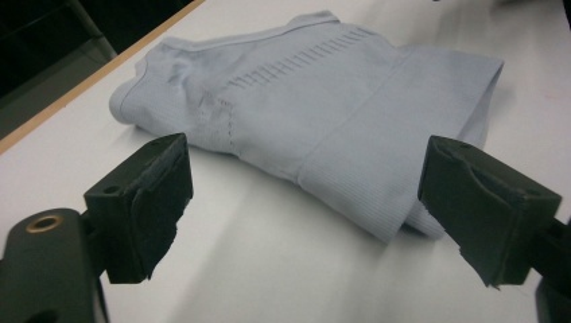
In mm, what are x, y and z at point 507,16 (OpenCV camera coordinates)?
(203, -133, 265)

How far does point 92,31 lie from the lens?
150.8cm

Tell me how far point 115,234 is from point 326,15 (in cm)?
24.0

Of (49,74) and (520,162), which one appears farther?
(49,74)

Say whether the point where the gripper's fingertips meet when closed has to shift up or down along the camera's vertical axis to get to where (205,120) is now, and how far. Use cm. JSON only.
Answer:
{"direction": "up", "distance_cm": 2.5}

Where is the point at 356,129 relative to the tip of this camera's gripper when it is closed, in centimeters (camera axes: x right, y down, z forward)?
(3.6, -1.4, 6.1)

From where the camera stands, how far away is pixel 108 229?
67mm

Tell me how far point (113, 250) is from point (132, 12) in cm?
210.1

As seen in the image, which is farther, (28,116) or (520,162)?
(28,116)

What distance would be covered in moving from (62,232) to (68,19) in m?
1.865

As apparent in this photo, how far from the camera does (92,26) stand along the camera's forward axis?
1.491 meters

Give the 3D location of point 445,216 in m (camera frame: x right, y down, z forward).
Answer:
(0.048, 0.016, 0.088)

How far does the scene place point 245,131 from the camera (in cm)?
17.8

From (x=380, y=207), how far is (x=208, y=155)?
148 millimetres

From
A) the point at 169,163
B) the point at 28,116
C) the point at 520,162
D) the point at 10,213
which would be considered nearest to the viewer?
the point at 169,163

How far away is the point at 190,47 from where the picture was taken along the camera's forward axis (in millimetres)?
300

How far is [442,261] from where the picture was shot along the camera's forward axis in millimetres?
139

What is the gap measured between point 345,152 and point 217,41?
19.6 cm

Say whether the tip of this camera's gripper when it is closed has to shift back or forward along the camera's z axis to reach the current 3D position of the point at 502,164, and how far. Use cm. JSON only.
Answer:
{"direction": "back", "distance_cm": 2.9}

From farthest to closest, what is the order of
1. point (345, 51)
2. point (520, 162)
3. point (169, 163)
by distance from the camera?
point (345, 51), point (520, 162), point (169, 163)

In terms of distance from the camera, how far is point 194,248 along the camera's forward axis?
0.179 meters

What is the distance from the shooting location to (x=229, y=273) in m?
0.162

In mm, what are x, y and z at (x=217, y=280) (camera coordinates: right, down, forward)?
(-37, 65, 161)

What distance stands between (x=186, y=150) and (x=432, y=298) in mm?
123

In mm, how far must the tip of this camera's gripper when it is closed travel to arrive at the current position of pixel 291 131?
63

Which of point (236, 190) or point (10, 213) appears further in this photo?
point (10, 213)

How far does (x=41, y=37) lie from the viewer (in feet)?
4.509
